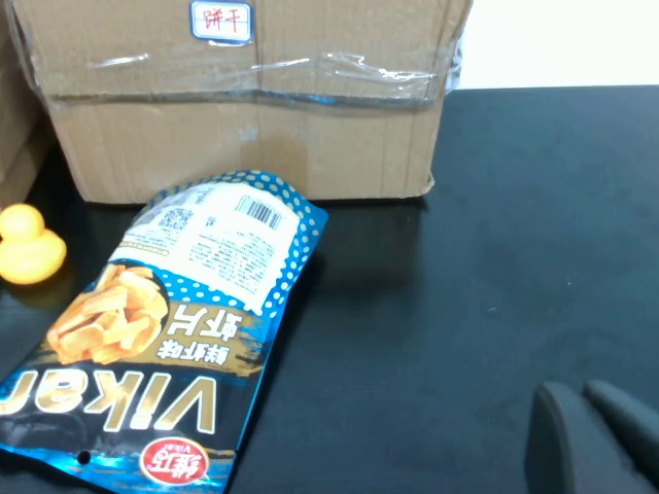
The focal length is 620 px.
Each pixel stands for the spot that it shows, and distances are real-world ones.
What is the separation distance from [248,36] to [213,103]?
58 millimetres

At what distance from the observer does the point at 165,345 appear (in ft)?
1.17

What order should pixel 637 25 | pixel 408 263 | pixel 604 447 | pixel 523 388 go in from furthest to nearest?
pixel 637 25
pixel 408 263
pixel 523 388
pixel 604 447

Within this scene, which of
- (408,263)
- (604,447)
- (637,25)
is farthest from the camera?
(637,25)

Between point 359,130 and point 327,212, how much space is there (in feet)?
0.25

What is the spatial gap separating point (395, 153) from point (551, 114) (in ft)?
0.76

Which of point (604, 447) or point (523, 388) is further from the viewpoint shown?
point (523, 388)

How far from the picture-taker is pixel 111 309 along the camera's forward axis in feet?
1.20

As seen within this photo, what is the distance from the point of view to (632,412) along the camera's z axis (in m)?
0.10

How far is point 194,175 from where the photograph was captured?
1.584ft

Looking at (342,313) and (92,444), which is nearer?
(92,444)

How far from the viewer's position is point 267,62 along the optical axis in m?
0.41

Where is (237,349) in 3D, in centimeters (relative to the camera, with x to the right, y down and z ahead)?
(-5.4, 5.2, 37.0)

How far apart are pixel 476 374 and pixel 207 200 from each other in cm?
21.2

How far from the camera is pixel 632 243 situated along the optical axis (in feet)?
1.59

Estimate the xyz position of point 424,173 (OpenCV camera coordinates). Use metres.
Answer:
(0.076, -0.069, 0.493)

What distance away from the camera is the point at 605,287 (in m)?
0.45

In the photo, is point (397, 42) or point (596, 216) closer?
point (397, 42)

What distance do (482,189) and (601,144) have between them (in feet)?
0.47

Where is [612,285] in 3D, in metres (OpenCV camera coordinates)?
(0.203, 0.018, 0.451)

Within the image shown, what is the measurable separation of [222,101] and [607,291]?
302 millimetres

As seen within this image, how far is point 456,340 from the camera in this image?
0.41 meters

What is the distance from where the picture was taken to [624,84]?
0.68 metres
